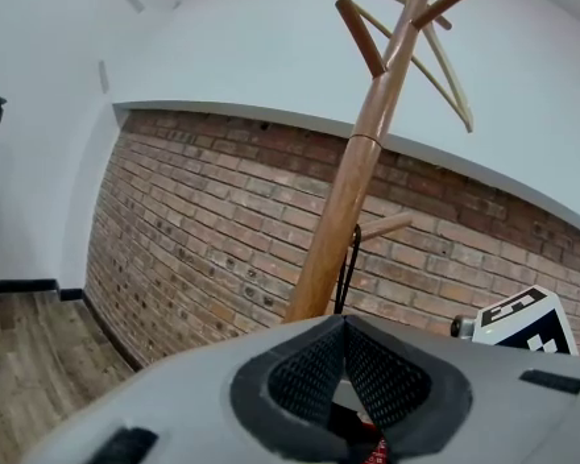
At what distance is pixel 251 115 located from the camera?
2.177 feet

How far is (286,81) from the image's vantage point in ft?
1.775

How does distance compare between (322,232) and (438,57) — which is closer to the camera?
(322,232)

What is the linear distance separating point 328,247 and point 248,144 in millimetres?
710

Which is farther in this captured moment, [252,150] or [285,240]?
[252,150]

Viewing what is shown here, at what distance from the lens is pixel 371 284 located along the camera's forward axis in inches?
21.77

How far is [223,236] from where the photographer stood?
2.456ft

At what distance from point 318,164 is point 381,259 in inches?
14.60

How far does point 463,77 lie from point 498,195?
1.316ft

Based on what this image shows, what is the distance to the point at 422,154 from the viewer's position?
444 mm

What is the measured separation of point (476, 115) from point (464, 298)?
1.797 ft

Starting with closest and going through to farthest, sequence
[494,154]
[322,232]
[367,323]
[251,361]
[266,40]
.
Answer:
[251,361] → [367,323] → [322,232] → [494,154] → [266,40]

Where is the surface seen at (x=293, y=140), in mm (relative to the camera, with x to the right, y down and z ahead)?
(2, -327, 677)

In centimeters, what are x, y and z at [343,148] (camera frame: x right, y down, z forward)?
(16.9, -28.0, 60.9)

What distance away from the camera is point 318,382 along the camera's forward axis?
3.12 inches

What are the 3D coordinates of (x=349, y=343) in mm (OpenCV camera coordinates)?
(29, 60, 96)

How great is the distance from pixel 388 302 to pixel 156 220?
3.367ft

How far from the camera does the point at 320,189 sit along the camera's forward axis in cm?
62.7

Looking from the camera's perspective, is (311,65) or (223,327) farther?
(223,327)

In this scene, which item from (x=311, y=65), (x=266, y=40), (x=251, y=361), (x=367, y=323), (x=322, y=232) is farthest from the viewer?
(x=266, y=40)

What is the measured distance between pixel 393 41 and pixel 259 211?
612 mm

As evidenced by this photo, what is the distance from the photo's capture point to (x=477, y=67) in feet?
1.001

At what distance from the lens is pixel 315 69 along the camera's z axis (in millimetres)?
508
